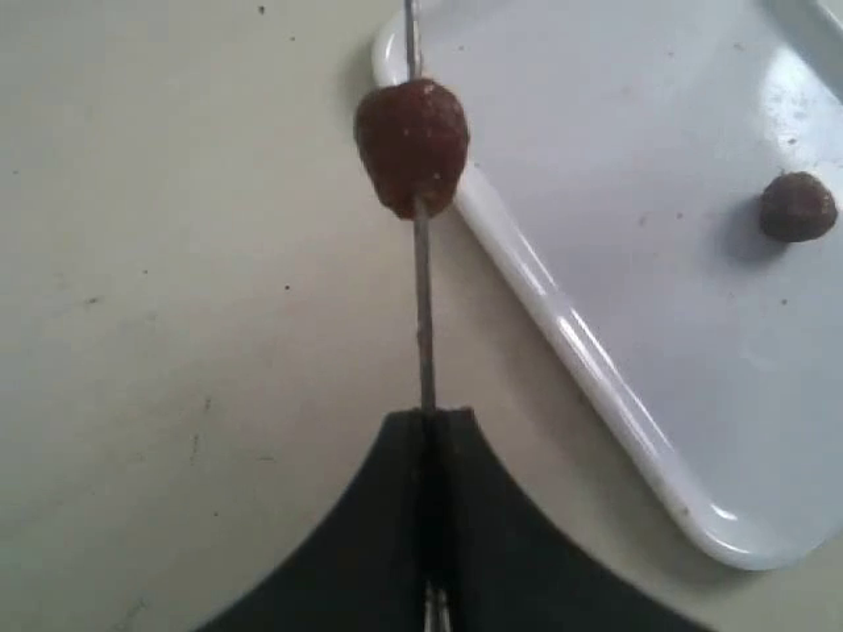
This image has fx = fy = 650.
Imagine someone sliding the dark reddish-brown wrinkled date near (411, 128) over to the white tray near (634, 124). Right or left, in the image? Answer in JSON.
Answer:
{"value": "right"}
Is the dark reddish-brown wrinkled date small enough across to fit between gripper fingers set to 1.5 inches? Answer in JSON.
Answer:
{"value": true}
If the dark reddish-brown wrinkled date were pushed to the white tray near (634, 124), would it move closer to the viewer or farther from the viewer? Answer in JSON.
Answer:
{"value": "farther"}
